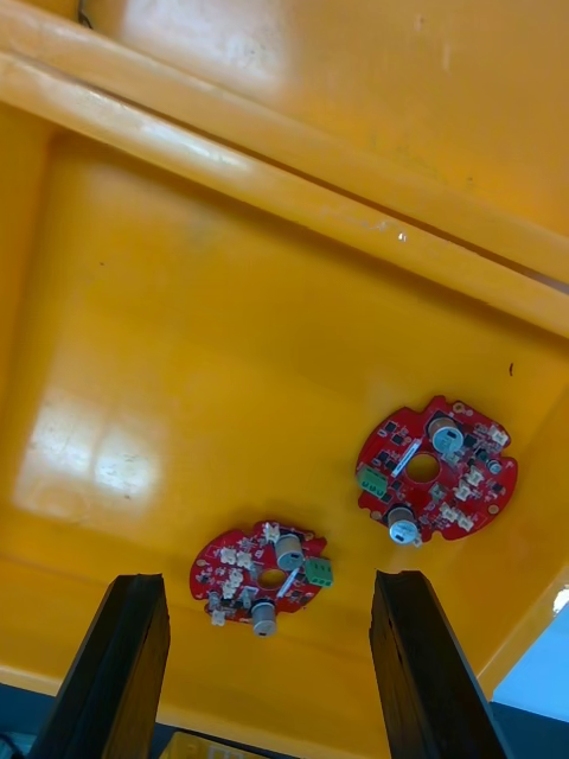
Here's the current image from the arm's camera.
From this photo, how wide is the circuit board seen at (471, 480)? Write numbers in words.
nine centimetres
How far off is the yellow bin seen at (204, 273) from whoever took this picture? Write numbers in words.
twenty-four centimetres
What's the depth to the circuit board seen at (471, 480)? Write numbers in words.
twenty-seven centimetres
Can you estimate how far the circuit board seen at (471, 480) is from the yellow bin seen at (204, 273)? Write numbers in words.
nineteen centimetres
